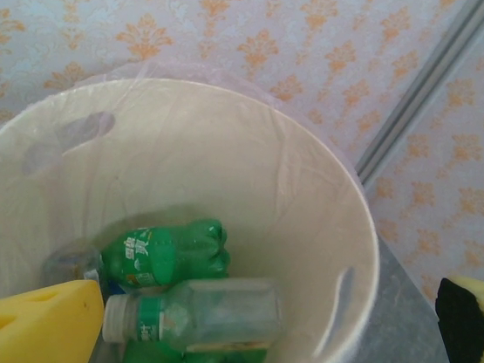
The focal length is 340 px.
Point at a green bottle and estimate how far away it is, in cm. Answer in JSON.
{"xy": [157, 256], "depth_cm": 34.0}
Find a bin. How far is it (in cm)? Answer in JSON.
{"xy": [143, 147], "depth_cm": 34.2}
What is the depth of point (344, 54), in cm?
51.4
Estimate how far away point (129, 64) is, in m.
0.390
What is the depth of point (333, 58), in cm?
50.9
